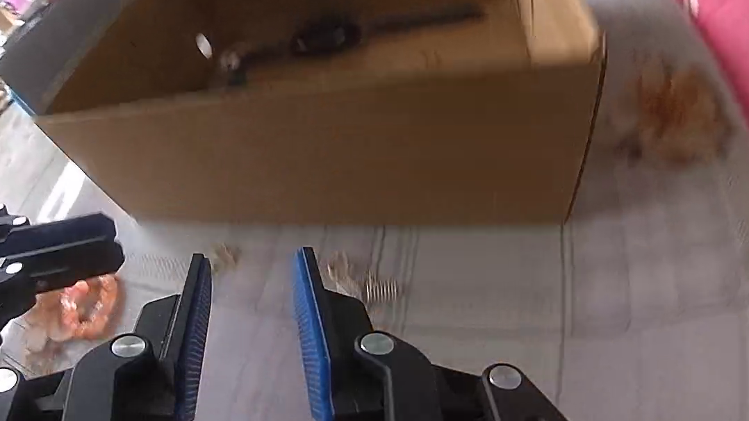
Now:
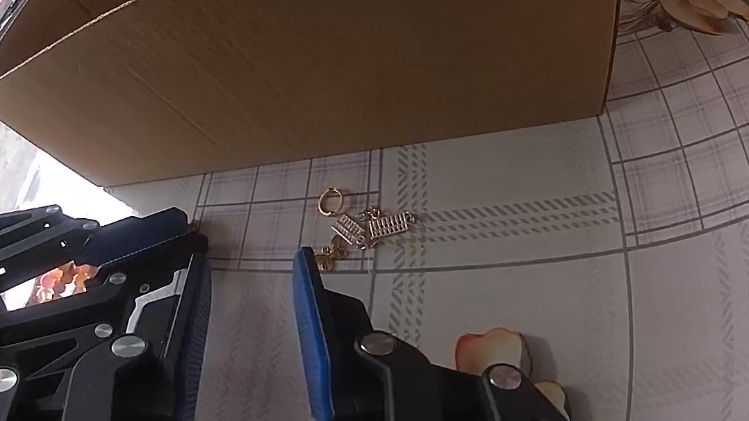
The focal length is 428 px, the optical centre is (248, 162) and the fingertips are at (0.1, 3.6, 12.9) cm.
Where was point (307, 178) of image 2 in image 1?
[321, 243]
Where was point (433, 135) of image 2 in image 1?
[427, 221]
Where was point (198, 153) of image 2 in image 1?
[228, 206]
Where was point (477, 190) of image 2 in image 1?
[454, 274]
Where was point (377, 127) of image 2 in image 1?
[383, 209]
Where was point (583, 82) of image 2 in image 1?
[552, 200]
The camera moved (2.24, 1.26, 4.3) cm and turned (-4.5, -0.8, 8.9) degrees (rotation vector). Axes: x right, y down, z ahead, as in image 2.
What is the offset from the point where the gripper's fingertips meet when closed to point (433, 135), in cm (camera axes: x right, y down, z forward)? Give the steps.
Same point in image 1: (427, 221)
Lens distortion: too large to triangulate
Depth ≈ 16.5 cm
Right of the camera ≈ 7.6 cm
Down from the camera ≈ -1.1 cm
From the fingertips = (right, down, depth) − fingertips = (7.6, -1.1, 16.5) − (0.1, 3.6, 12.9) = (7.5, -4.7, 3.6) cm
Is that point where the fingertips would close? no
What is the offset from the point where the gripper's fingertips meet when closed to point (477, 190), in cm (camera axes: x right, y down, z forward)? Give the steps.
Same point in image 1: (454, 274)
Lens distortion: too large to triangulate
Depth ≈ 14.8 cm
Right of the camera ≈ 8.8 cm
Down from the camera ≈ 1.1 cm
From the fingertips = (right, down, depth) − fingertips = (8.8, 1.1, 14.8) − (0.1, 3.6, 12.9) = (8.7, -2.5, 1.9) cm
Is that point where the fingertips would close? no
